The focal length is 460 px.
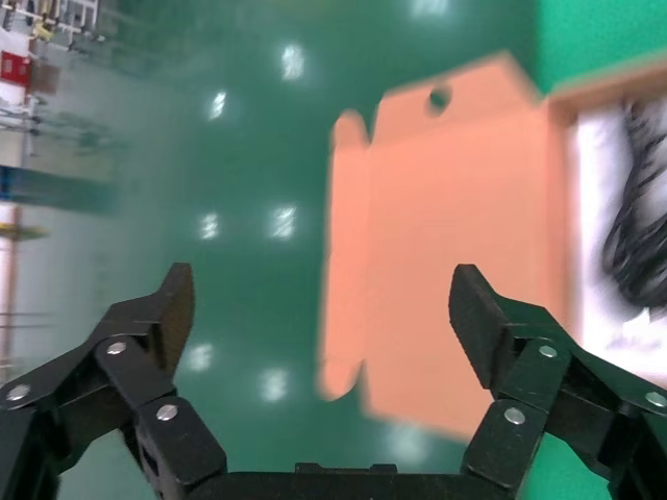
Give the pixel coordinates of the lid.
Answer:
(450, 239)

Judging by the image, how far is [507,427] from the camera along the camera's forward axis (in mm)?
87

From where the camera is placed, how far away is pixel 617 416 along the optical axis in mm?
100

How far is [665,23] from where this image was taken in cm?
29.0

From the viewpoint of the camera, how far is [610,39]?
1.014ft

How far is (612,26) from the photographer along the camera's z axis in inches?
12.20

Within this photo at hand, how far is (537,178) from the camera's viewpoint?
327mm

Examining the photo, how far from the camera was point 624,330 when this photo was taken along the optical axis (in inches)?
11.06

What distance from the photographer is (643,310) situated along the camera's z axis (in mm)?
275

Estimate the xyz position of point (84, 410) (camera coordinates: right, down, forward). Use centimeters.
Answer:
(-5.6, 3.6, 9.7)
